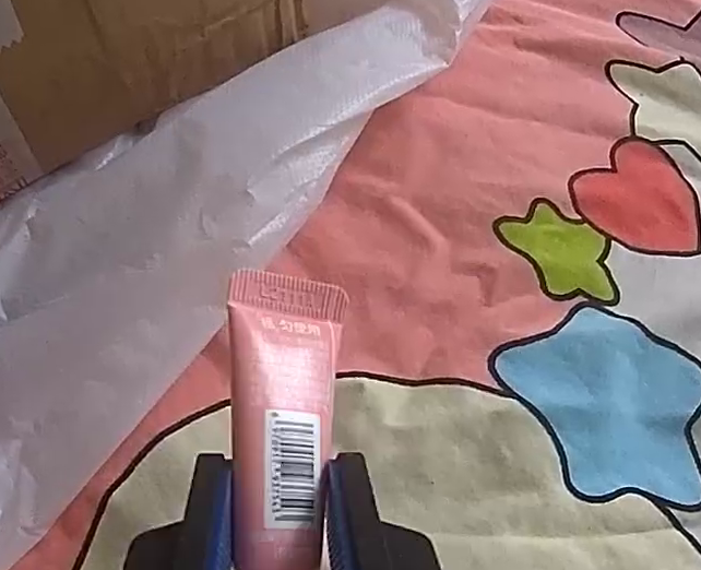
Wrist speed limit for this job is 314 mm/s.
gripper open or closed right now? Closed on an object
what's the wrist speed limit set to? The wrist speed limit is 314 mm/s.
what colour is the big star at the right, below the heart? Light blue
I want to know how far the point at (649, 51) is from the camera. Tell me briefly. That's 238 mm.
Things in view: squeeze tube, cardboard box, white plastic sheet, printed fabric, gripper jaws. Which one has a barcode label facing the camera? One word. Tube
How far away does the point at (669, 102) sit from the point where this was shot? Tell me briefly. I'd estimate 225 mm.
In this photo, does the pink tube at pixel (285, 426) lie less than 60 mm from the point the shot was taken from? No.
